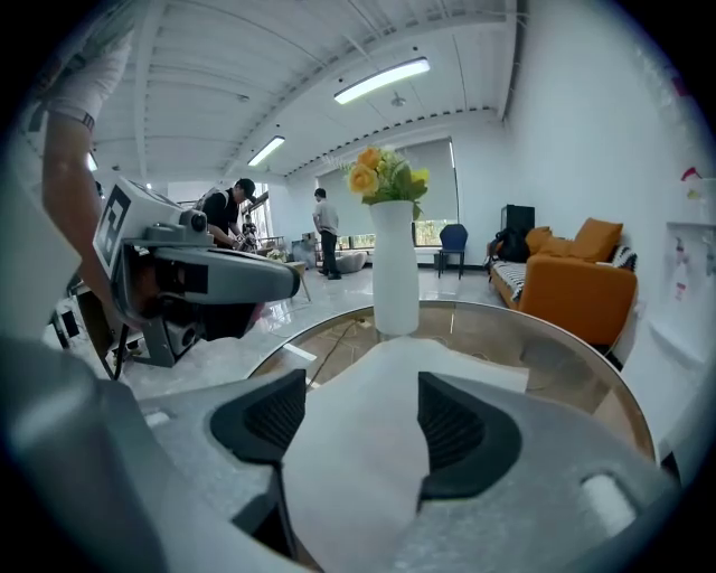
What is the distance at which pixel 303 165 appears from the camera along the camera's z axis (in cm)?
391.7

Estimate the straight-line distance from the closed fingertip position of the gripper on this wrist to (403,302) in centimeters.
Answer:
20.3

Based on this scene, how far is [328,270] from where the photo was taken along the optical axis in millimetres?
3156

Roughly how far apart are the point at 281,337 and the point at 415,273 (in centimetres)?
122.6

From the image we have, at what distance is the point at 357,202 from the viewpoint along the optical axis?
3788 mm

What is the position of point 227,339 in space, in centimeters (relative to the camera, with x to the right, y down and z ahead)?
(-110.8, 43.6, 115.9)

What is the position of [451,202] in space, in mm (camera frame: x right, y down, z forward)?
(1742, -1641, 2811)

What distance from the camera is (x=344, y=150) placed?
3300 millimetres

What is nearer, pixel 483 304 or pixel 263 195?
pixel 483 304

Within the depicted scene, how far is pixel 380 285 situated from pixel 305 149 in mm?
4461

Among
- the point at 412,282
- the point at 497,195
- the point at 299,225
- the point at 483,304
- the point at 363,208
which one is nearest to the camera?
the point at 412,282

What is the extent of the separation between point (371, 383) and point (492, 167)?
12.201 feet

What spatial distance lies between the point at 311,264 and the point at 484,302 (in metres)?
3.997

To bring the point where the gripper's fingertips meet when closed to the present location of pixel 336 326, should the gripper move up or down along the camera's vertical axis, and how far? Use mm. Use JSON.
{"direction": "down", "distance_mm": 41}

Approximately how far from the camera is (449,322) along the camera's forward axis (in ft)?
1.178

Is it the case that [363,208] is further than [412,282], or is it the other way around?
[363,208]

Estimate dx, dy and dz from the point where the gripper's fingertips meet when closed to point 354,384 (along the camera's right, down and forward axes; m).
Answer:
(-0.002, 0.075, 0.097)

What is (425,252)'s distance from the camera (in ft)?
10.691

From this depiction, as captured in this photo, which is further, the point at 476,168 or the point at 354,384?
the point at 476,168

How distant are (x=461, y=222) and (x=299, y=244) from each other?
12.765 ft

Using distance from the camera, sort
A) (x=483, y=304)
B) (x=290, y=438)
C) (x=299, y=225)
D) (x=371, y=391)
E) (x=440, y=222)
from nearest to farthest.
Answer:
(x=290, y=438) → (x=371, y=391) → (x=483, y=304) → (x=440, y=222) → (x=299, y=225)

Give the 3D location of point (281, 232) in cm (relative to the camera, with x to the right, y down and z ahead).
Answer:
(-257.6, -179.3, 504.0)

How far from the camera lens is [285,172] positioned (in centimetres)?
415.1

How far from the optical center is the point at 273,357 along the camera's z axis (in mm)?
274

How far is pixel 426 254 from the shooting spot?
3264mm

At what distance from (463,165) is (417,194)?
345.7cm

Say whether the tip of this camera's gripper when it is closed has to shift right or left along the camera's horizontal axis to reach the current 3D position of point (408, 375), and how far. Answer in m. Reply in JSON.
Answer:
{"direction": "right", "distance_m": 0.071}
